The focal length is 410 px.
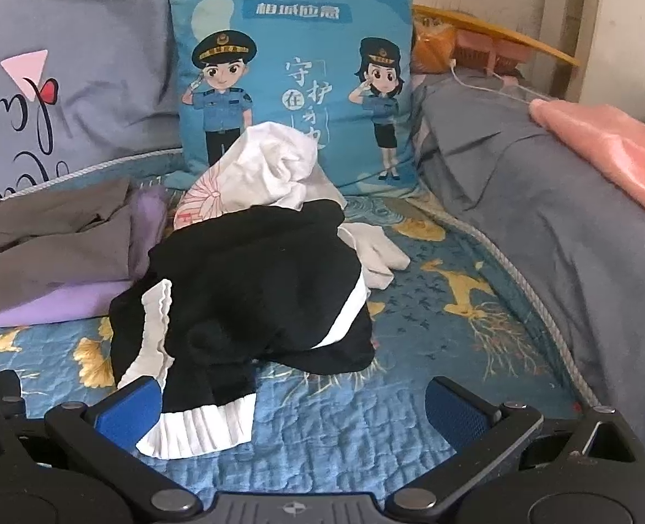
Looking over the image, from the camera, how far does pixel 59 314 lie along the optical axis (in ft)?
1.245

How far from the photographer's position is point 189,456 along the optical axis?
289mm

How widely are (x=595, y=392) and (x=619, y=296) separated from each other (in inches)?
4.13

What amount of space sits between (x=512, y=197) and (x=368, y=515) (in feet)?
1.731

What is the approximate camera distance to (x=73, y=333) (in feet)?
1.245

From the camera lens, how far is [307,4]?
0.589 m

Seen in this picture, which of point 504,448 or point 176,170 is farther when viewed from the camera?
point 176,170

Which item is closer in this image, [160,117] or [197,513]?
[197,513]

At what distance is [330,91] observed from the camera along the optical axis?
23.76 inches

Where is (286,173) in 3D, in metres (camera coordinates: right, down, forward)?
(-0.045, -0.112, 0.510)

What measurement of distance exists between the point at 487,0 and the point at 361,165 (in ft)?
2.264

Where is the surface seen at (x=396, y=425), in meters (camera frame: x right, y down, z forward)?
(0.066, 0.140, 0.332)

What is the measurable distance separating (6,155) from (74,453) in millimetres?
804

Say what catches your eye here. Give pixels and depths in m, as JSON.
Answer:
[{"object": "crumpled black garment", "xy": [250, 296], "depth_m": 0.338}]

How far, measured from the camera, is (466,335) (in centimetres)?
42.3

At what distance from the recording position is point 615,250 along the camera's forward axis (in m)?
0.348

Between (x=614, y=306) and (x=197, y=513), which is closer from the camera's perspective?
(x=197, y=513)

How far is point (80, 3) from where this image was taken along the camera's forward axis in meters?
0.525
